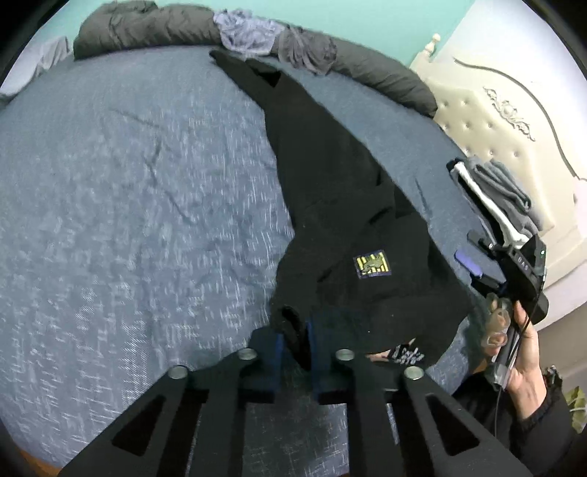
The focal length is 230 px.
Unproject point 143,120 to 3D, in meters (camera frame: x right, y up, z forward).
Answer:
(-0.230, 0.196, 0.245)

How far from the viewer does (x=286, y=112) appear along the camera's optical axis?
0.332m

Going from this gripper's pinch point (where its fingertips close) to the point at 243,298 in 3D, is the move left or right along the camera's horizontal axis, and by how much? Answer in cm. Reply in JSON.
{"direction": "left", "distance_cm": 4.3}

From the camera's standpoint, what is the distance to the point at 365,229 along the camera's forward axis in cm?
23.0

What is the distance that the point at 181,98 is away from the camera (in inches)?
11.95

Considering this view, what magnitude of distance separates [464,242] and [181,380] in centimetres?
55.2

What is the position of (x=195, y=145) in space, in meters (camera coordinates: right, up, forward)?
(-0.133, 0.140, 0.260)

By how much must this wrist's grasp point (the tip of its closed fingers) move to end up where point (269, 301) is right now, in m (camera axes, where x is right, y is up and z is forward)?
(-0.022, -0.012, 0.063)

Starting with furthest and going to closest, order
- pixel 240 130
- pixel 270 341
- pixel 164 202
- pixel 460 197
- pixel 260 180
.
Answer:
1. pixel 460 197
2. pixel 240 130
3. pixel 260 180
4. pixel 164 202
5. pixel 270 341

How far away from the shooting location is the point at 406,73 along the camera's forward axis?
764 mm

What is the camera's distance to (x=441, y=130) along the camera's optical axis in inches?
34.38

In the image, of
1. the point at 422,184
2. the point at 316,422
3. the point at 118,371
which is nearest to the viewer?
the point at 118,371

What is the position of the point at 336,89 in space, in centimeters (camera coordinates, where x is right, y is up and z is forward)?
(15.0, 56.7, 64.3)

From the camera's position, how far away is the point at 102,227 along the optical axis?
16.2 centimetres

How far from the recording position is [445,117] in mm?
856

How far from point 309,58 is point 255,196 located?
80.5 centimetres

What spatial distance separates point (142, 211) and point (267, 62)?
2.413ft

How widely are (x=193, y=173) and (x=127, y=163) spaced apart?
92mm

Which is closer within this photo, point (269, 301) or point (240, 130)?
point (269, 301)

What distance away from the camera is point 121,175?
7.68 inches

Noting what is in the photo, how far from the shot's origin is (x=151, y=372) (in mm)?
124

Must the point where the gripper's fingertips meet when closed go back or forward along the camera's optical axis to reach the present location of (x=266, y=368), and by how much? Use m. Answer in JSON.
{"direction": "back", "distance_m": 0.058}

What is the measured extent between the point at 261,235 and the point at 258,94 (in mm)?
335

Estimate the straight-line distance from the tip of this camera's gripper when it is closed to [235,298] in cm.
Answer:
7.4

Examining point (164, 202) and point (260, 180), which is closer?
point (164, 202)

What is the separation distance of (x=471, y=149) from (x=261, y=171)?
3.603 feet

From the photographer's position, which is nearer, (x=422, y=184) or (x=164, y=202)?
(x=164, y=202)
